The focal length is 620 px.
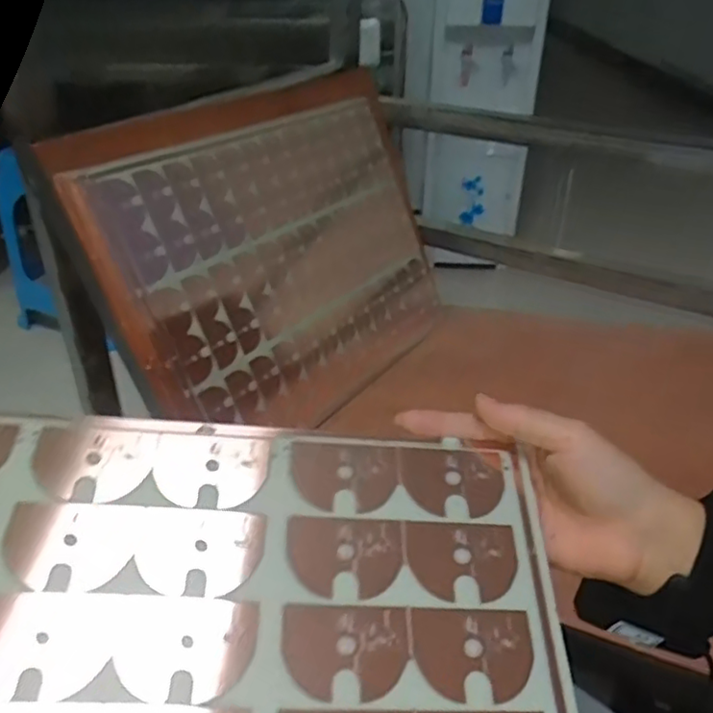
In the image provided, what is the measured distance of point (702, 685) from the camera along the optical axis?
47.5 cm

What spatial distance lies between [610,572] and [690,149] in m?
0.72

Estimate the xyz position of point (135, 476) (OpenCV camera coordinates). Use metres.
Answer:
(-0.111, 0.060, 0.310)

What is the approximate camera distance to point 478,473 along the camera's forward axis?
0.34 metres

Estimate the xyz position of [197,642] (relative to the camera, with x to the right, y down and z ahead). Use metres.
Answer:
(-0.069, 0.124, 0.270)

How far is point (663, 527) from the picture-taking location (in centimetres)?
31.8

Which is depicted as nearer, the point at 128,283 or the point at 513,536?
the point at 513,536

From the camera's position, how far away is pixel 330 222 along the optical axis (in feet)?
3.02

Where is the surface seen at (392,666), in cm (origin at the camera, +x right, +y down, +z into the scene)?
(1.6, 13.7, 27.6)

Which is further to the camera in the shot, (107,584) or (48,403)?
(48,403)

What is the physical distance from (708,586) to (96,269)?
61.8 centimetres

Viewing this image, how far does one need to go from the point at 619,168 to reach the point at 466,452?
2.516 feet

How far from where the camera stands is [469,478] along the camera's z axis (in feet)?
1.11

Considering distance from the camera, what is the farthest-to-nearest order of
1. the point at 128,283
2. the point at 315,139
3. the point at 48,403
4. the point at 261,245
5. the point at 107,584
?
the point at 48,403 → the point at 315,139 → the point at 261,245 → the point at 128,283 → the point at 107,584

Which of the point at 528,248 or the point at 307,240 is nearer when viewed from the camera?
the point at 307,240

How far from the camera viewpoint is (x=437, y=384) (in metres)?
1.01

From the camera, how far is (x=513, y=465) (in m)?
0.35

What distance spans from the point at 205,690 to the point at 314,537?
0.08 metres

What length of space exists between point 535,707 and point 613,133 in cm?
82.9

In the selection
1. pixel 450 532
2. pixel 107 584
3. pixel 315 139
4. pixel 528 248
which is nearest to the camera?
pixel 107 584

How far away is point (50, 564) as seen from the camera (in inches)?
10.91

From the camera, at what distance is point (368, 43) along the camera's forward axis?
1.25 metres

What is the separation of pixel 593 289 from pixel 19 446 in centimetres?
90.9
